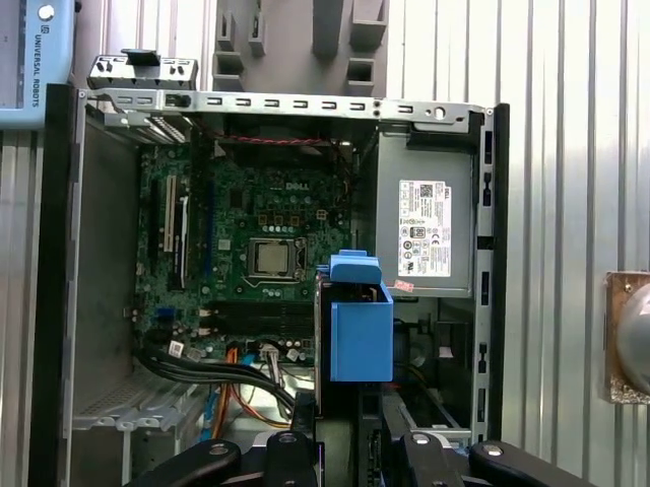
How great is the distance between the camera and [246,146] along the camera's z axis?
1.102 ft

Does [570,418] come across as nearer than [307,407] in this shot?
No

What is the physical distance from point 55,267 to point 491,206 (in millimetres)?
338

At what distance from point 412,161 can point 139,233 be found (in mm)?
315

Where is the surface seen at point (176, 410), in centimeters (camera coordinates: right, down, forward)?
(-13.1, 14.3, 35.1)

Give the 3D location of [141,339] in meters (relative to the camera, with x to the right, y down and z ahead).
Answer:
(-0.207, 0.102, 0.450)

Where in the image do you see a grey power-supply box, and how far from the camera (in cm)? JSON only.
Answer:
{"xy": [426, 233], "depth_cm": 32.4}

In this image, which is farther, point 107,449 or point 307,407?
point 107,449

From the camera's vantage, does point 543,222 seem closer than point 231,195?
No

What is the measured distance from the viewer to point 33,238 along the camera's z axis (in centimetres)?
47.0

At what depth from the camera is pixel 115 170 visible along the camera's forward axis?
0.41m

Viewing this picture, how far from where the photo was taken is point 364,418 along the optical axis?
0.13 m

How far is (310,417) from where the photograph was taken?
0.13m

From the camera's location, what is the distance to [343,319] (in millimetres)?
128

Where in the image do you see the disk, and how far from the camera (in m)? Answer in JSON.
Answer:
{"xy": [361, 325], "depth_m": 0.128}

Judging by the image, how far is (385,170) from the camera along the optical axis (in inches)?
12.77

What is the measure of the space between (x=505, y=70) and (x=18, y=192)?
606 mm

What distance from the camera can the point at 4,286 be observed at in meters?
0.47

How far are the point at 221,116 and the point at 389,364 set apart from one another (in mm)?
255
